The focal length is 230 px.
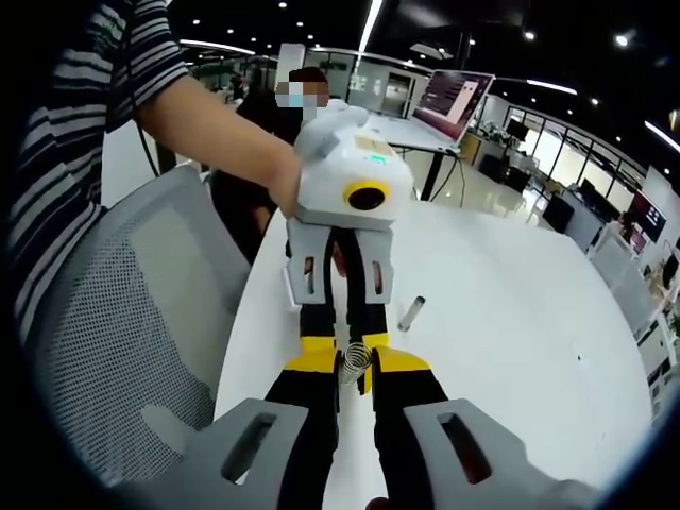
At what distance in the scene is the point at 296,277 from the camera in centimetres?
15.1

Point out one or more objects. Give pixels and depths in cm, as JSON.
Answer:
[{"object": "spring", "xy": [358, 358], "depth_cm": 11.6}]

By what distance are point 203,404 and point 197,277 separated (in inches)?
5.80

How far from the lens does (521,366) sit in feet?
0.747

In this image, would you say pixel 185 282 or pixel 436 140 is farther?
pixel 436 140

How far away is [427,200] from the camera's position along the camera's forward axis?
0.820m

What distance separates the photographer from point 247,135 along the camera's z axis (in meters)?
0.195

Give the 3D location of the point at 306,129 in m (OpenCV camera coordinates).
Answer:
(-0.027, -0.079, 0.128)

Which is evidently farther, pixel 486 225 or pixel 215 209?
pixel 486 225

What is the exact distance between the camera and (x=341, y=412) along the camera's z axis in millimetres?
180

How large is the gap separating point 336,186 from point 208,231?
0.199 meters

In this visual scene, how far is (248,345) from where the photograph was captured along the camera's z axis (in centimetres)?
21.9

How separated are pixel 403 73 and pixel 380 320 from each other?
560.4 centimetres

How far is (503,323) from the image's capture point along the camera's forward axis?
288 millimetres

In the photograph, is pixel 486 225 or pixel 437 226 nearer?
pixel 437 226

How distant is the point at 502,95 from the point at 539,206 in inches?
121.80

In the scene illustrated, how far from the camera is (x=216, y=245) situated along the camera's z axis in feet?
0.821

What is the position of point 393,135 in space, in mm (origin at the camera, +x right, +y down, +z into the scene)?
(113, -296, 510)
